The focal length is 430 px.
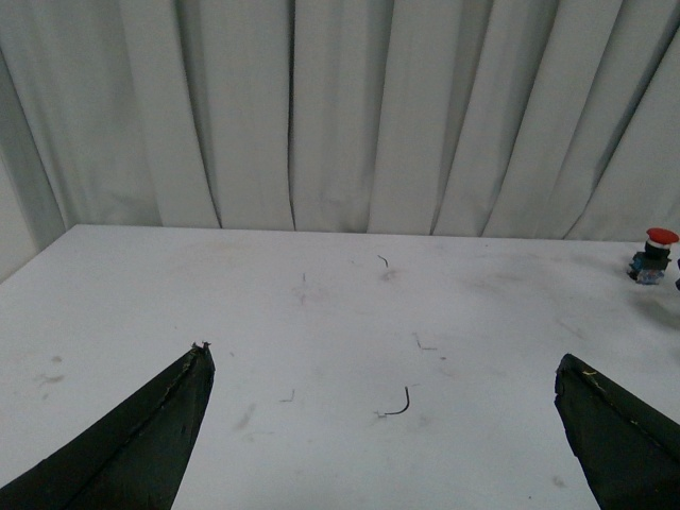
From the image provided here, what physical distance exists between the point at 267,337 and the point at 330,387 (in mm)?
105

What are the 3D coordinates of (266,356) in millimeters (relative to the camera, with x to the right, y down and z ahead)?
(-81, 104, 463)

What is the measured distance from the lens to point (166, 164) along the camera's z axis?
24.51 inches

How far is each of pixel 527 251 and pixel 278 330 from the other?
42.9 cm

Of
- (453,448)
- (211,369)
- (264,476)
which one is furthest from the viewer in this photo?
(453,448)

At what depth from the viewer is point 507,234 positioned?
2.329 ft

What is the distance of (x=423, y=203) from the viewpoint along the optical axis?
66.8 centimetres

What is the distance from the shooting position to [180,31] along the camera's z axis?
0.531m

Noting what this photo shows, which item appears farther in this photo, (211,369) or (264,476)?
(264,476)

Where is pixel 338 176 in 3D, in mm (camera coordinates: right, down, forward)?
(-4, -128, 646)

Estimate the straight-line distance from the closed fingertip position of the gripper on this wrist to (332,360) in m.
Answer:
0.368

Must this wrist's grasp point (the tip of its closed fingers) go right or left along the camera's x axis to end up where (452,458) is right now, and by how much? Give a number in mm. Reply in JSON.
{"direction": "right", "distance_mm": 87}

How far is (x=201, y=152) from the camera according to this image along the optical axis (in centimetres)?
62.2

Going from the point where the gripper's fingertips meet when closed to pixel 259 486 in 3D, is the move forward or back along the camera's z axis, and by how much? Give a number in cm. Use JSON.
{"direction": "forward", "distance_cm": 23.4}

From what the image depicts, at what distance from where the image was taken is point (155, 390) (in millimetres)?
81

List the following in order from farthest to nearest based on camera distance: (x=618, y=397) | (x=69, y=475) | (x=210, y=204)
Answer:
(x=210, y=204) > (x=618, y=397) > (x=69, y=475)

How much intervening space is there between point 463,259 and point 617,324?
0.218 metres

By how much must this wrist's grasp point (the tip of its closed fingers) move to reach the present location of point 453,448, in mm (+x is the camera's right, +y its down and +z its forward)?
(90, 144, 269)

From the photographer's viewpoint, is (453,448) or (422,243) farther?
(422,243)

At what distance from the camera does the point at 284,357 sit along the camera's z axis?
1.515ft

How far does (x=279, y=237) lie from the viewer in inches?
27.24

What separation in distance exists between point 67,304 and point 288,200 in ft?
1.092

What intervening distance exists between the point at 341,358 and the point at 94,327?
0.967 ft

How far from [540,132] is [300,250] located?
382mm

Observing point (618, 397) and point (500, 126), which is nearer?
point (618, 397)

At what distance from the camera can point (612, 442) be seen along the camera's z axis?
8.1 centimetres

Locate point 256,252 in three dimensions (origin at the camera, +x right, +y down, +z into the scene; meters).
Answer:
(-0.129, -0.013, 0.649)
